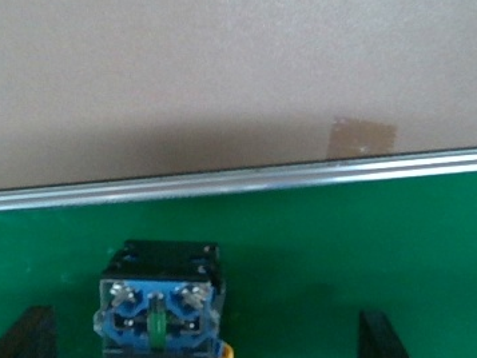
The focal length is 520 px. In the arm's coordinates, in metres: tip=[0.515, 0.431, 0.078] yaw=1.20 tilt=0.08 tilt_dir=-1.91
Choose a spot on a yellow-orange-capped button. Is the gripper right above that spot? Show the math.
Yellow-orange-capped button: pixel (159, 326)
Spot straight below the gripper: (211, 323)
Gap right in the image ≈ -0.011 m
Gap up in the image ≈ 0.011 m
Image right, in the arm's axes = (cos(yaw), sin(yaw)) = (cos(1.20), sin(1.20)) = (0.362, 0.932)
Image up, in the arm's axes = (-sin(yaw), cos(yaw)) = (-0.932, 0.362)
Move = gap right · image right + gap up · image up = -0.011 · (0.362, 0.932) + 0.011 · (-0.932, 0.362) = (-0.014, -0.006) m
New position = tip + move = (0.515, 0.431) + (-0.014, -0.006) = (0.501, 0.425) m
Distance to move = √((-0.014)² + (-0.006)²) = 0.015 m
Lined up (within 0.02 m)? 0.015 < 0.02, so yes
